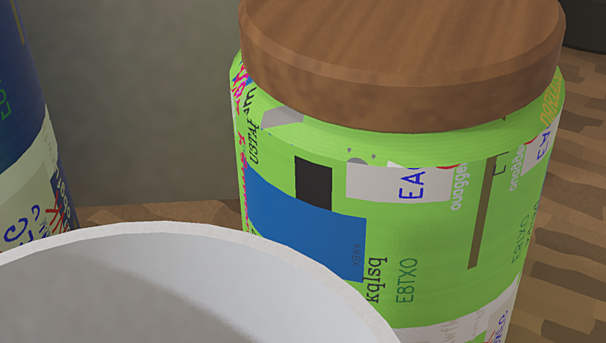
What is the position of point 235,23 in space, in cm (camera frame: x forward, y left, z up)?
(24.8, 2.4, 5.2)

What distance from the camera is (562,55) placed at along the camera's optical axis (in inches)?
15.37

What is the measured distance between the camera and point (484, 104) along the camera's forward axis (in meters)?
0.149

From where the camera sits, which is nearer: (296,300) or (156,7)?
(296,300)

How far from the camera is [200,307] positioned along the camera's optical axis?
0.133 metres

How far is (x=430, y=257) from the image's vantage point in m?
0.168

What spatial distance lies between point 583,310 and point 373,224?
0.121 meters

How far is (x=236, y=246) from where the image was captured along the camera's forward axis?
0.121 metres

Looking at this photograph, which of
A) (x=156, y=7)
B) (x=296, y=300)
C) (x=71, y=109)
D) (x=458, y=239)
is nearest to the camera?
(x=296, y=300)

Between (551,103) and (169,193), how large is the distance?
171mm

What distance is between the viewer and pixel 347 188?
158mm

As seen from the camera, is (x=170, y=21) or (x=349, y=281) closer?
(x=349, y=281)

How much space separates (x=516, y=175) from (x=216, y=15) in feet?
0.417

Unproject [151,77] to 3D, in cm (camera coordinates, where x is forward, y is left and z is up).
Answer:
(25.8, 5.6, 3.4)

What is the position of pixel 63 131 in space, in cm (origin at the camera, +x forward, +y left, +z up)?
(27.0, 9.2, 1.5)

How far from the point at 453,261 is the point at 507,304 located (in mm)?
41

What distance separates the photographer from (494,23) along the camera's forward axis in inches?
6.34

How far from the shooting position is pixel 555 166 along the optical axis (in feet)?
1.017

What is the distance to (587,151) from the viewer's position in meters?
0.318

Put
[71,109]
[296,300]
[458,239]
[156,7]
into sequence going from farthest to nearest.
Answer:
[71,109]
[156,7]
[458,239]
[296,300]

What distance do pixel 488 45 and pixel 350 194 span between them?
0.146 feet

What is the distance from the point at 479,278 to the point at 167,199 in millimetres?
154
